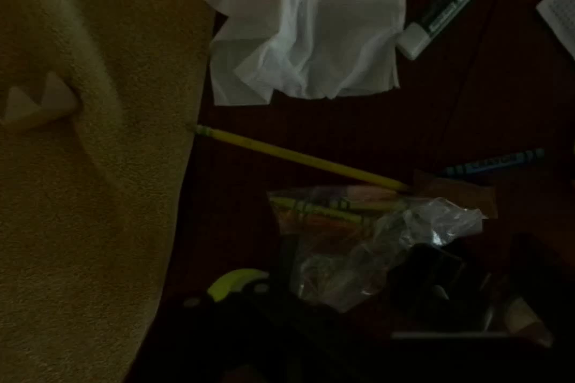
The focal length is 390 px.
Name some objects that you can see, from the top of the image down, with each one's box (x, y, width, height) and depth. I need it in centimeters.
white tissue: [206, 0, 200, 106], 26.5 cm
glue stick: [397, 0, 73, 60], 26.7 cm
blue crayon: [442, 148, 102, 29], 28.9 cm
clear plastic bag: [269, 186, 217, 126], 28.1 cm
yellow crayon: [329, 199, 77, 13], 29.3 cm

